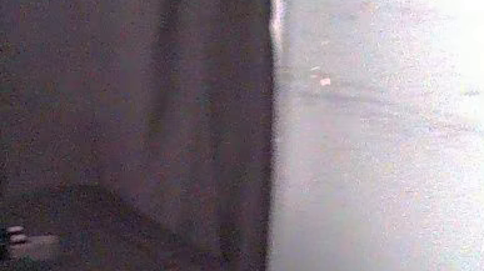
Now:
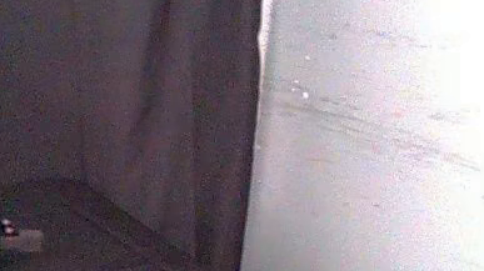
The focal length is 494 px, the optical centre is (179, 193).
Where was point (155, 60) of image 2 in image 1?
[166, 55]
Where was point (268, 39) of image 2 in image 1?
[282, 25]
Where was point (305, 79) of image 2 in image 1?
[323, 64]
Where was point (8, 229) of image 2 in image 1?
[18, 236]
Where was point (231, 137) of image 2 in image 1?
[250, 131]
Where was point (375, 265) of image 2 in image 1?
[411, 256]
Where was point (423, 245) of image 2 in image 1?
[463, 231]
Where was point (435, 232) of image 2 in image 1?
[476, 217]
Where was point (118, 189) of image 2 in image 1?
[135, 191]
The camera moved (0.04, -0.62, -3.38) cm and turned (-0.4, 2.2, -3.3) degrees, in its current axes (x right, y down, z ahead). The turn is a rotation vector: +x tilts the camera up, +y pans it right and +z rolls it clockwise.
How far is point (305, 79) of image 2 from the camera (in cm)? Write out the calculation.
In image 1: (323, 64)
Lens distortion: small
Corrected for the turn = (323, 64) rotated by (0.4, -2.2, 3.3) degrees = (310, 70)
Shift in y = 70 - 79 = -9 px, too small to triangulate
Depth: about 82.0 cm
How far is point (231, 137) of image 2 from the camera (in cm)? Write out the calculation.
In image 1: (250, 131)
Lens distortion: small
Corrected for the turn = (250, 131) rotated by (0.4, -2.2, 3.3) degrees = (234, 131)
Shift in y = 131 - 137 = -6 px, too small to triangulate
Depth: about 89.4 cm
